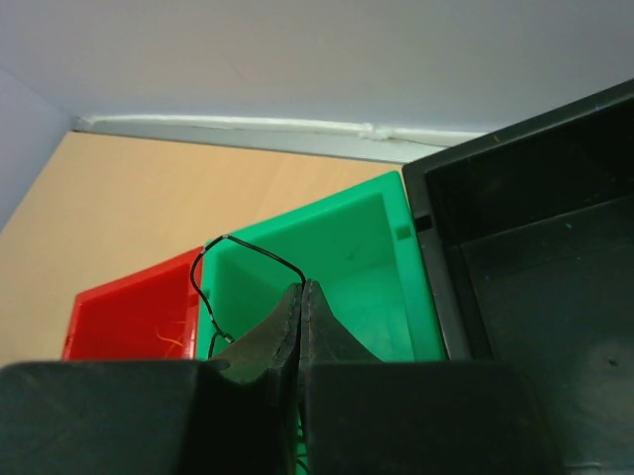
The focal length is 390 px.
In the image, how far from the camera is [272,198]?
33.1cm

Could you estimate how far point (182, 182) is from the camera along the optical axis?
0.406 metres

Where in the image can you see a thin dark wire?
[255,248]

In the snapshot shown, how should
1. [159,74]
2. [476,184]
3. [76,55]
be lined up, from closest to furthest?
[476,184]
[159,74]
[76,55]

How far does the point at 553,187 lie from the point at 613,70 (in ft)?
0.205

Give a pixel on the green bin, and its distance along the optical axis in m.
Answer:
(361,248), 0.224 m

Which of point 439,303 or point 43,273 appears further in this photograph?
point 43,273

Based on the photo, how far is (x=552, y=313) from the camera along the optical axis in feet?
0.644

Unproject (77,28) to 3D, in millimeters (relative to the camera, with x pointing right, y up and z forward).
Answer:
(-247, 217, 396)

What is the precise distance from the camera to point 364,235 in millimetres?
212

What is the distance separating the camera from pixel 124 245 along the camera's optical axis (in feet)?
1.341

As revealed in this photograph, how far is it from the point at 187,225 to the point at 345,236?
211mm

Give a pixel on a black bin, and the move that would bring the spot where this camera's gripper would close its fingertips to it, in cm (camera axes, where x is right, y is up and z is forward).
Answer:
[536, 266], offset (12.2, 0.5, 6.0)

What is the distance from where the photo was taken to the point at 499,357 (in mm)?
198

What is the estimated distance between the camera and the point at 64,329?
15.60 inches

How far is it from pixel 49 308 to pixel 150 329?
0.220m

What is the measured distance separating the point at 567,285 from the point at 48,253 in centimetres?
54.5

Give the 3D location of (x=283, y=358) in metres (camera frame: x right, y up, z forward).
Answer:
(-0.007, -0.023, 0.077)

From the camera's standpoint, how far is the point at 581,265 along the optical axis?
0.198 m

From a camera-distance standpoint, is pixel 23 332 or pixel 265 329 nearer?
pixel 265 329
